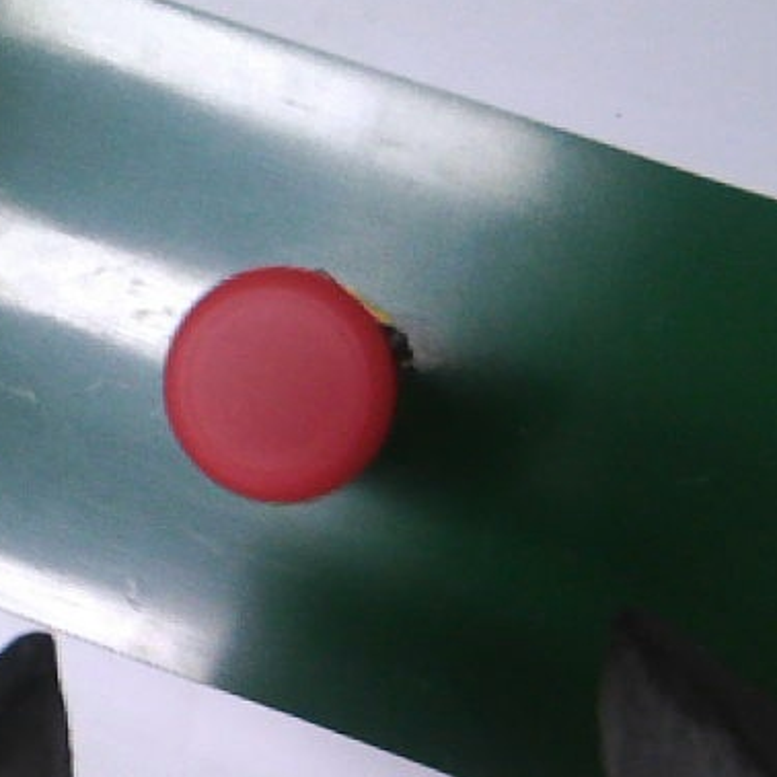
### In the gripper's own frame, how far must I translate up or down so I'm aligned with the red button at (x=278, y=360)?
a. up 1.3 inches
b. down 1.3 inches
a.

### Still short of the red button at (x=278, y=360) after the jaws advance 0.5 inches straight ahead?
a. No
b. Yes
b.

